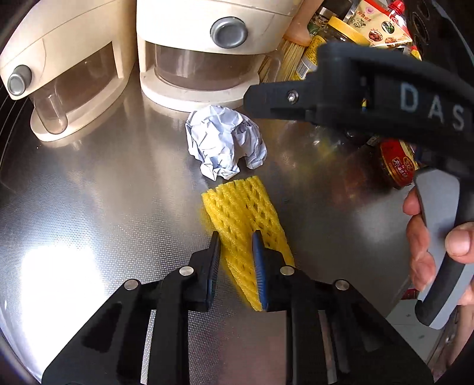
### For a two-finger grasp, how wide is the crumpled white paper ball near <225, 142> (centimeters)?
Looks like 5.5 centimeters.

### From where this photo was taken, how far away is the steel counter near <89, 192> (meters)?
Estimated at 0.113 meters.

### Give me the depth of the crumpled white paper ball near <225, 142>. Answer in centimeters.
About 10.9 centimeters.

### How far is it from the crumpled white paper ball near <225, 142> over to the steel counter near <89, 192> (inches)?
Straight line: 4.6 inches.

